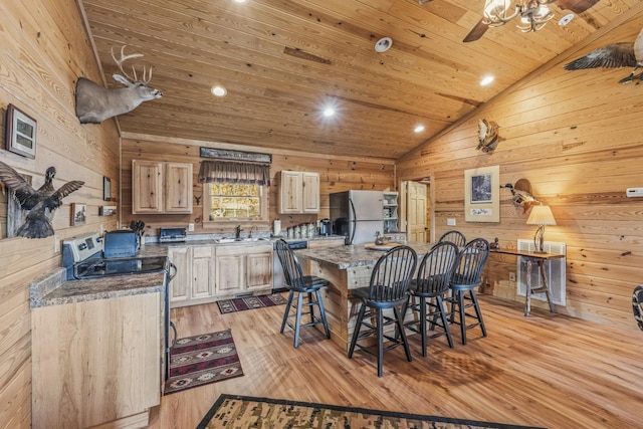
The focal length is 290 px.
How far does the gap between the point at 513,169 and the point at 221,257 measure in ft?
14.9

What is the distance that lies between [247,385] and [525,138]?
185 inches

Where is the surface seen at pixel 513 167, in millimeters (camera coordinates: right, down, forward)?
(2868, -704, 4348)

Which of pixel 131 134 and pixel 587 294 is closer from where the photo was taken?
pixel 587 294

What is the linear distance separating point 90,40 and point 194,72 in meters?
0.93

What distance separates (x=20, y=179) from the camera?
4.51 ft

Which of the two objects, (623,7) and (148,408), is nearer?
(148,408)

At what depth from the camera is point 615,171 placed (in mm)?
3395

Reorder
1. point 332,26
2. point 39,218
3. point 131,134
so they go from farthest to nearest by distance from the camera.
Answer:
point 131,134 → point 332,26 → point 39,218

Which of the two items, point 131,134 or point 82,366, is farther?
point 131,134

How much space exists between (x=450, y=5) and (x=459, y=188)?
295 cm

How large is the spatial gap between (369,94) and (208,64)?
2.16 m

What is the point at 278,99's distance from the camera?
404 centimetres

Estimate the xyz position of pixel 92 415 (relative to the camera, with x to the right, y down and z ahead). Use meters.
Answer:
(-1.32, 1.16, 1.68)

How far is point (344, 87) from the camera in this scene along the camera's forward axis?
396 centimetres

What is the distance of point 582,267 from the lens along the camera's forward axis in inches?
145

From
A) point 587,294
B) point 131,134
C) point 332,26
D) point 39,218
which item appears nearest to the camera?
point 39,218

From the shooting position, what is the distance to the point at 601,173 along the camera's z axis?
11.5ft

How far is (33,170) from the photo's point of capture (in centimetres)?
161

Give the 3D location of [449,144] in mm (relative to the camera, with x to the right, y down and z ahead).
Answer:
(2327, -1277, 5297)

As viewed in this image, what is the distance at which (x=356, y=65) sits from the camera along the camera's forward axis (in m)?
3.58

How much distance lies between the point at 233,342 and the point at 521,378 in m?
2.59

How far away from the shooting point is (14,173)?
1.34 metres
